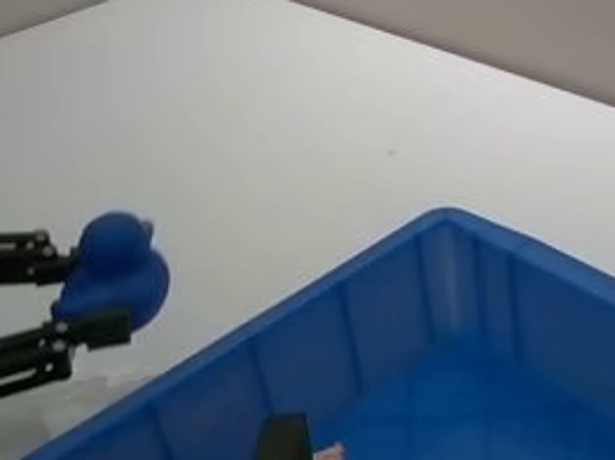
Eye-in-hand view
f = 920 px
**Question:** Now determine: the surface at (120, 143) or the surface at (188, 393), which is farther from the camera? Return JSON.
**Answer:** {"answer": "surface at (120, 143)"}

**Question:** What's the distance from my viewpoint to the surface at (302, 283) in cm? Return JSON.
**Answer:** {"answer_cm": 53.4}

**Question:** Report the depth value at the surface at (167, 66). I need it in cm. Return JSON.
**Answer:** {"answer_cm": 80.4}

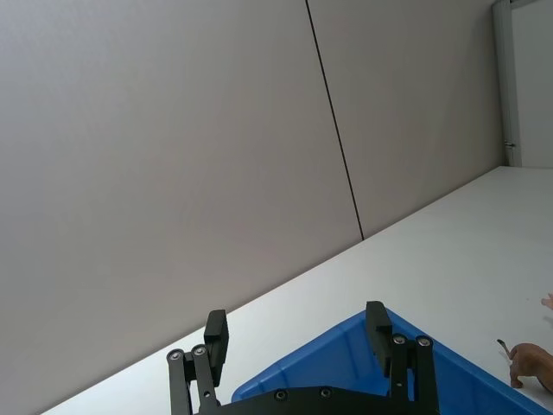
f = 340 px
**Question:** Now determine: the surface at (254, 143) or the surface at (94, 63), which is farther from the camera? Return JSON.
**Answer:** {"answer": "surface at (254, 143)"}

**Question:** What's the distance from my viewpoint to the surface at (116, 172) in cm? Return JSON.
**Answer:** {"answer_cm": 45.7}

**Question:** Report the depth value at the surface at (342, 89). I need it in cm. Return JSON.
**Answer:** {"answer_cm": 58.9}

